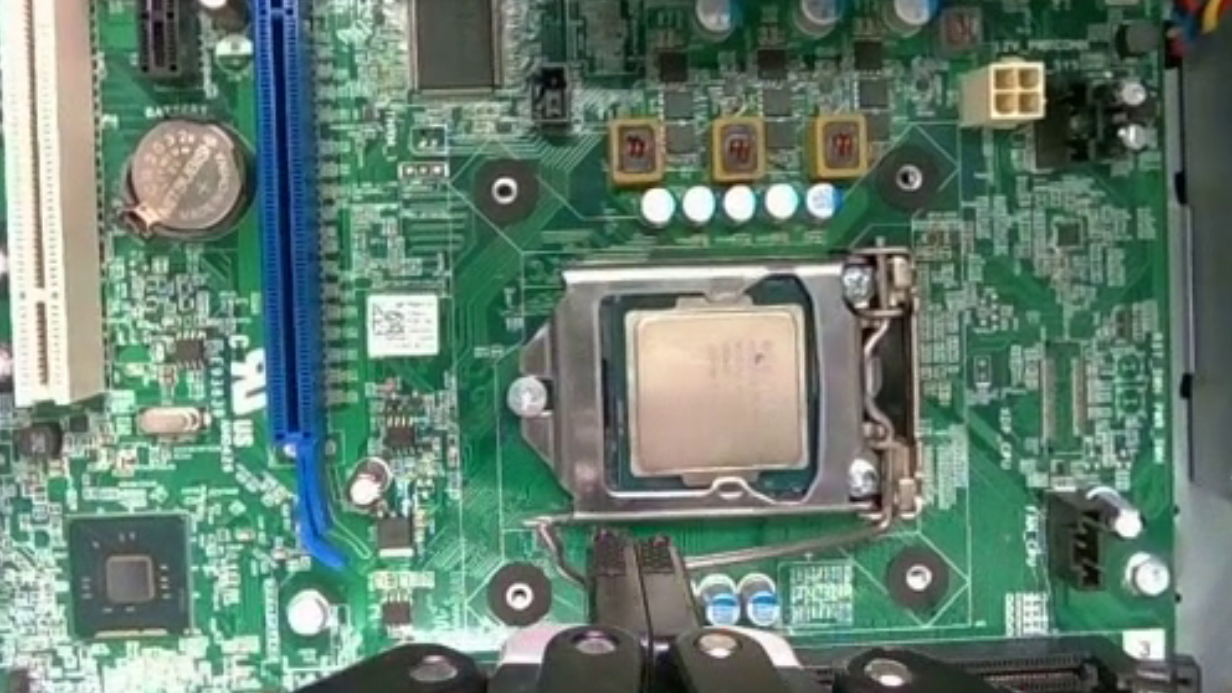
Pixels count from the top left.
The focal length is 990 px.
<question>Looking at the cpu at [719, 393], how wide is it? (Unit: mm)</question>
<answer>32 millimeters</answer>
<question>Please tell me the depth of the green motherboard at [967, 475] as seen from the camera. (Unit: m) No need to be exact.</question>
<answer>0.19 meters</answer>
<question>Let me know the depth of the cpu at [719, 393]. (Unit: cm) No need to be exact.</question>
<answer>18 centimeters</answer>
